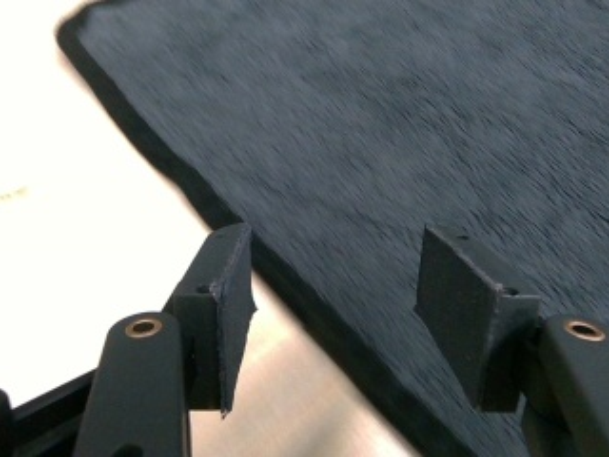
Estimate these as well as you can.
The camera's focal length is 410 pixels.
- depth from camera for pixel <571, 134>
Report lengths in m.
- ~0.196m
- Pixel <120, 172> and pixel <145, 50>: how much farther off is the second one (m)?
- ~0.043m
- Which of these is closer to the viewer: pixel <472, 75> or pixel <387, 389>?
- Pixel <387, 389>
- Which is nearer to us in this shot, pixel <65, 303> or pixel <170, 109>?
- Pixel <65, 303>
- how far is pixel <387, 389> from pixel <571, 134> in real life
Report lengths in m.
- ~0.156m
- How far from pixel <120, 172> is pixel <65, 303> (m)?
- ~0.055m
